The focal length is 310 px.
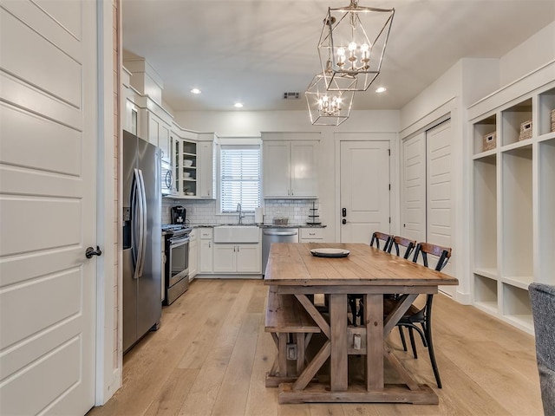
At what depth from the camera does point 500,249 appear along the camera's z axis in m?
3.24

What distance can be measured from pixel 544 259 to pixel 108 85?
12.2ft

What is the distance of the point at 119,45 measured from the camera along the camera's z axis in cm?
202

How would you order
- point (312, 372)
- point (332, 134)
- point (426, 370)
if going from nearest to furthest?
1. point (312, 372)
2. point (426, 370)
3. point (332, 134)

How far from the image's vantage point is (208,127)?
5.56 m

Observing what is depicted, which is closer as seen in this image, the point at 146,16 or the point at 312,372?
the point at 312,372

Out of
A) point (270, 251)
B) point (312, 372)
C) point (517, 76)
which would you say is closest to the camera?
point (312, 372)

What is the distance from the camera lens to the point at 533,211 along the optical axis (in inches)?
110

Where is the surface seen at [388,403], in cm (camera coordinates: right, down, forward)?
(65, 114, 181)

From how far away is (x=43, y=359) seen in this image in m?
1.41

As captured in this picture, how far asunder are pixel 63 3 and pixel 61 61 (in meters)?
0.31

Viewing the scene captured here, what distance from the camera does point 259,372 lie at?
2.15 meters

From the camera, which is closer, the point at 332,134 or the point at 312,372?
the point at 312,372

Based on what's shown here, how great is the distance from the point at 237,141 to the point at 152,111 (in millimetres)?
2054

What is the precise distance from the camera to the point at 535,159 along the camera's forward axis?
277cm

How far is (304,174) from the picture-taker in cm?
536

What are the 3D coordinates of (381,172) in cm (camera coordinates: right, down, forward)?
(187, -64, 554)

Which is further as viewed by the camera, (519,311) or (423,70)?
(423,70)

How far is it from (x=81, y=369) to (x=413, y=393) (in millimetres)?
1871

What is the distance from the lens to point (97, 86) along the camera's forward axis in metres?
1.80

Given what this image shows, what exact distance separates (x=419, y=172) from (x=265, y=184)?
2471mm

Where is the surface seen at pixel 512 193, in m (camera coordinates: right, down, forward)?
(2.45, -0.15, 3.23)

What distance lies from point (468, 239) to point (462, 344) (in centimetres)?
147
